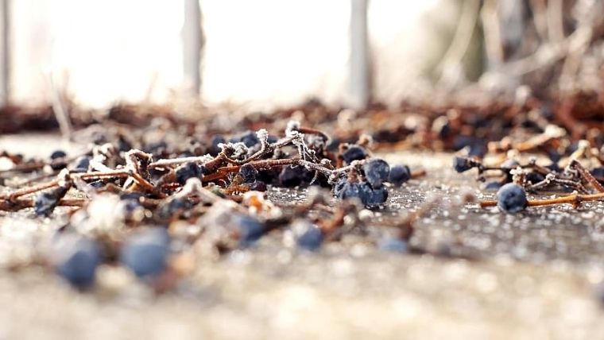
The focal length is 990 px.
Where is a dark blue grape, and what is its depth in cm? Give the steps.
Position in the image: (76, 259)
Edges: (63, 234), (89, 285)
Size in pixels = √((89 − 63)² + (285 − 234)²) = 57 px
Real size ≈ 1.1 cm
Distance from the camera = focal length × real size / size in pixels = 990 × 1.1 / 57 = 19.1 cm
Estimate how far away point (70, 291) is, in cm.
19.4
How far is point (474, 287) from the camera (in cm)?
20.3
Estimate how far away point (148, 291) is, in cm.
19.4
